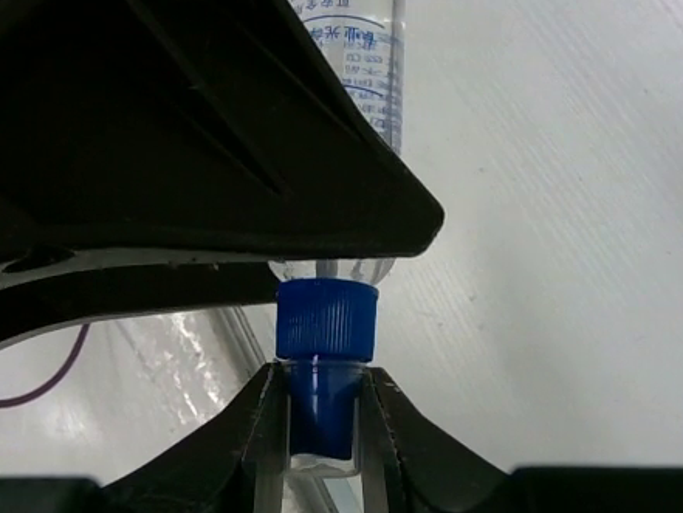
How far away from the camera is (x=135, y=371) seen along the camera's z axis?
1.817ft

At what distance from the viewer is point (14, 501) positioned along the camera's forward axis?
0.032 meters

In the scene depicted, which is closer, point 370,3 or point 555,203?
point 370,3

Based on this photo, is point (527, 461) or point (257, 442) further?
point (527, 461)

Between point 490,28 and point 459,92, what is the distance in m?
0.039

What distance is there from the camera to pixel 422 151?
0.390m

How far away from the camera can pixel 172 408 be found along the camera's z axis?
1.724 feet

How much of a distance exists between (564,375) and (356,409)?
0.803 feet

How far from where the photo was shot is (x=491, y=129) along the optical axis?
1.193 ft

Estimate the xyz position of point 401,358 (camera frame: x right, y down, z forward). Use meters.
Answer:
(0.039, 0.067, 0.397)

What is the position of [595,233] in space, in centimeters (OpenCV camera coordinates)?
(13.6, -1.2, 33.1)

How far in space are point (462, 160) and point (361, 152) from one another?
265mm

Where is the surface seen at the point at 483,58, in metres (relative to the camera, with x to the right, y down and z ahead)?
(0.083, -0.116, 0.366)

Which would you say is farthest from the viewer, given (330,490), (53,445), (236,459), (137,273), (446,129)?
(53,445)

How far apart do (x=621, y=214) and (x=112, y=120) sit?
0.953 feet

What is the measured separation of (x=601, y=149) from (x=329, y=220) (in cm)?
26.1

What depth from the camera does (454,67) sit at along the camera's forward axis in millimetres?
377

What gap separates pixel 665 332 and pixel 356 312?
245mm

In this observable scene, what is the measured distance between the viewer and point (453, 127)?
0.377m

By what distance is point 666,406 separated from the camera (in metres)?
0.310

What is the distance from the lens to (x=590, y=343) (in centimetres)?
33.1

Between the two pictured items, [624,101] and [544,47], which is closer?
[624,101]

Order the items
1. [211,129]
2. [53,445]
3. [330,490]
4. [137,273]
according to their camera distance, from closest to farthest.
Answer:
[211,129] → [137,273] → [330,490] → [53,445]
